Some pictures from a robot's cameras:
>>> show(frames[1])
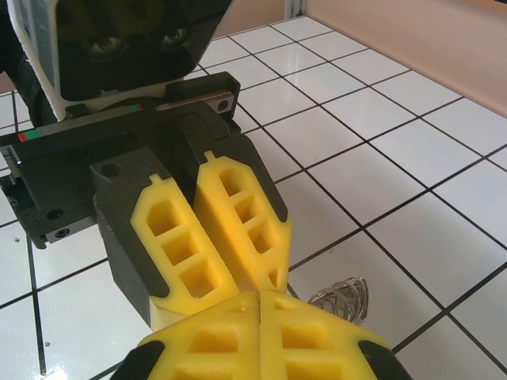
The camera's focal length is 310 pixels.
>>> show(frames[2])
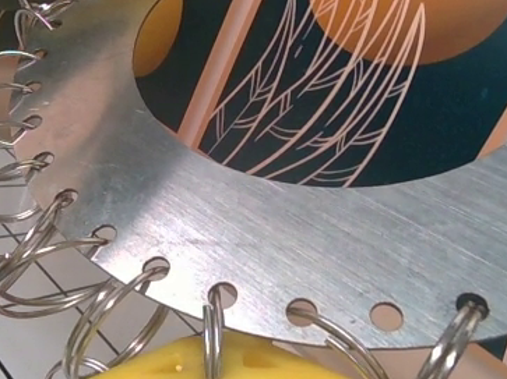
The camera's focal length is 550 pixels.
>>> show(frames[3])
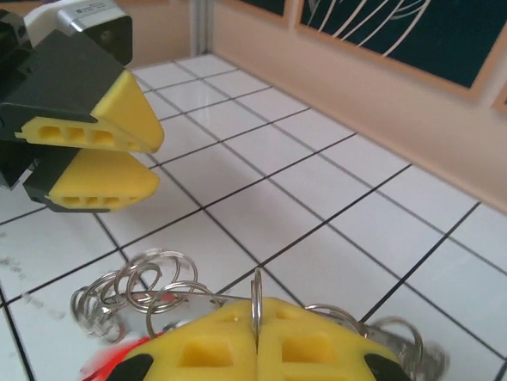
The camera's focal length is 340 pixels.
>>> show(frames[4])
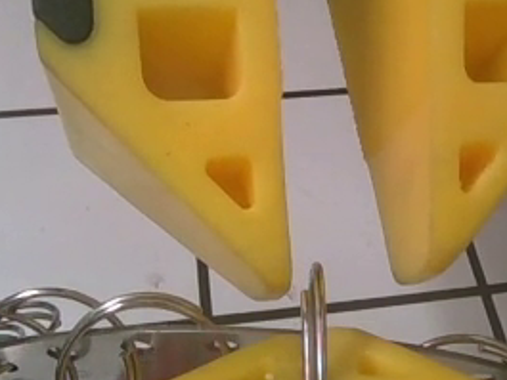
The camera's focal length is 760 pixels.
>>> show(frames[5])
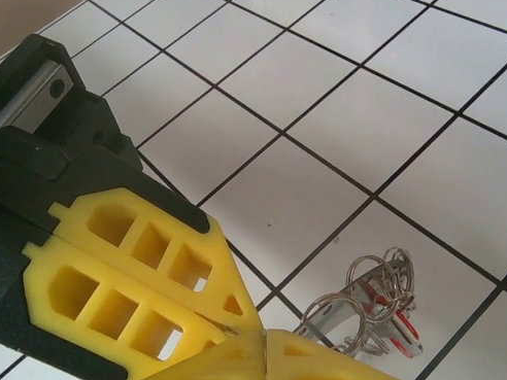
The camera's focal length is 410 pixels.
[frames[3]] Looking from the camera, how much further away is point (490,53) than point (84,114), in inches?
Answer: Roughly 10.3 inches.
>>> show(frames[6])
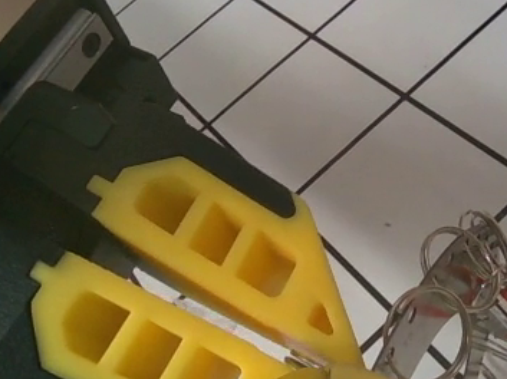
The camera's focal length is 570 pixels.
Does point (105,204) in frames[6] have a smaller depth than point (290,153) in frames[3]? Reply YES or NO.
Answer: YES.
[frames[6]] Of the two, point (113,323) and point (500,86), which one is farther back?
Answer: Point (500,86).
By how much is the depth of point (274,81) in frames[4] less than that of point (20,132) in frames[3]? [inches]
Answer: 2.7 inches.
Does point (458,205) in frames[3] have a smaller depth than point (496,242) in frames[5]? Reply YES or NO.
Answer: NO.
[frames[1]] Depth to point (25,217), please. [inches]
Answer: Roughly 4.4 inches.
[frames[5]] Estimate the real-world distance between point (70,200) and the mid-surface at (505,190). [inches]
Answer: Roughly 11.0 inches.
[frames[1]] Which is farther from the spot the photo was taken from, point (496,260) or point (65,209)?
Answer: Point (496,260).
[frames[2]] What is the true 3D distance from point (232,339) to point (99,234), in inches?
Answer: Roughly 1.1 inches.
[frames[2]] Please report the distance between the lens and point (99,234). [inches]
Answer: Roughly 3.6 inches.
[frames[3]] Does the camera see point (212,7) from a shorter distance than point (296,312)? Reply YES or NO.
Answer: NO.
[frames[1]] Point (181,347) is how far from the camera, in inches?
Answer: Roughly 2.5 inches.
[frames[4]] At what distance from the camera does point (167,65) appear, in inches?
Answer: Roughly 3.6 inches.
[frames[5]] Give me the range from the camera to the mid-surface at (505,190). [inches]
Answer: Roughly 10.9 inches.
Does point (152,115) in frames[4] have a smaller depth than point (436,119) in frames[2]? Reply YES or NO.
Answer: YES.
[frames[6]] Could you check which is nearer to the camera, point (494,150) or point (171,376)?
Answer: Point (171,376).
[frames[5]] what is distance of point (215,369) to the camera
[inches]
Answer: Roughly 2.8 inches.
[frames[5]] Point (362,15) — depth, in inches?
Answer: Roughly 16.2 inches.
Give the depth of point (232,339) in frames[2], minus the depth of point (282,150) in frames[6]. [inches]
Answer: -11.0 inches.
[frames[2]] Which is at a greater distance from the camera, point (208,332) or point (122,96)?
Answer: Point (122,96).
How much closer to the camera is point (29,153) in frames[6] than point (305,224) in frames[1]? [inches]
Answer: 8.1 inches.
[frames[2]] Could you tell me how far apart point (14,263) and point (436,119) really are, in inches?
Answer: Roughly 20.9 inches.
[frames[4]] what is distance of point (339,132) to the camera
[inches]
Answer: Roughly 12.4 inches.
